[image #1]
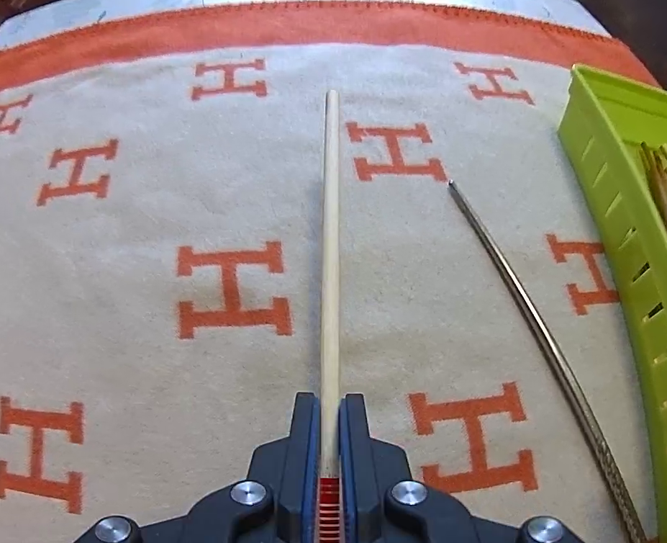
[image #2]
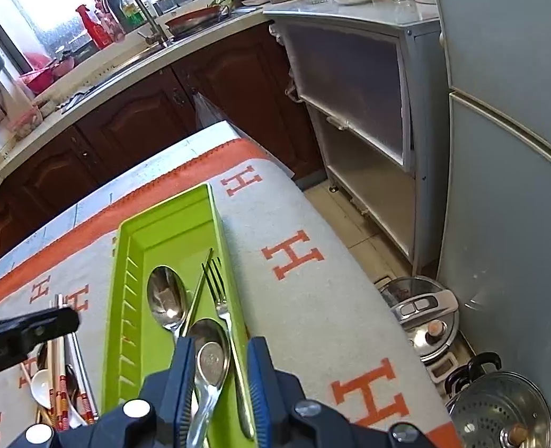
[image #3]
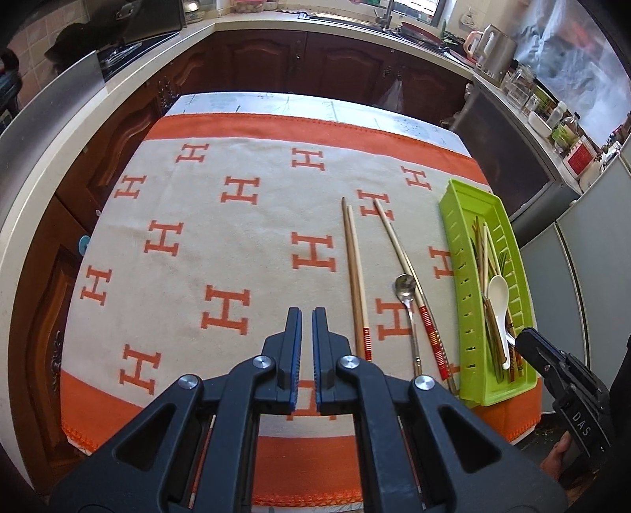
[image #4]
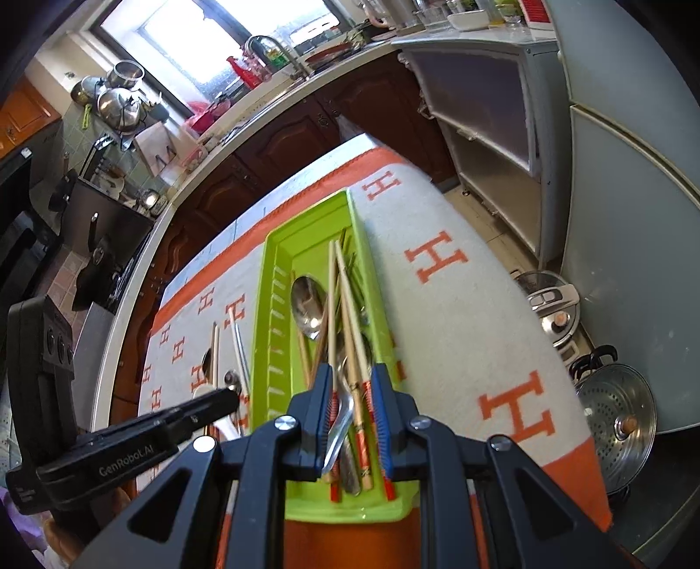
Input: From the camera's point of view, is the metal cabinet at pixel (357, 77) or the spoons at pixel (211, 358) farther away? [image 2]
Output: The metal cabinet.
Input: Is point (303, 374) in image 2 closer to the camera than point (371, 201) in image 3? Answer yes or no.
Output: Yes.
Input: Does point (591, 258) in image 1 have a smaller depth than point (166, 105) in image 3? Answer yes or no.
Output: Yes.
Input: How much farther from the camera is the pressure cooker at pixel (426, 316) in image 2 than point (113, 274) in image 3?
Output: 49.0cm.
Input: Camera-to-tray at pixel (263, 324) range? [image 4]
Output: Roughly 24.1cm.
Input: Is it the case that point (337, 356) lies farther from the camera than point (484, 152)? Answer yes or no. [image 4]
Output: No.
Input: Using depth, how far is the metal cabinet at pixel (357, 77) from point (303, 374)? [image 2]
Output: Roughly 67.2cm.
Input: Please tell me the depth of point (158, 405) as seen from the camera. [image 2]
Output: Roughly 7.4cm.
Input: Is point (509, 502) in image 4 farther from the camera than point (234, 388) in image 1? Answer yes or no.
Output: No.
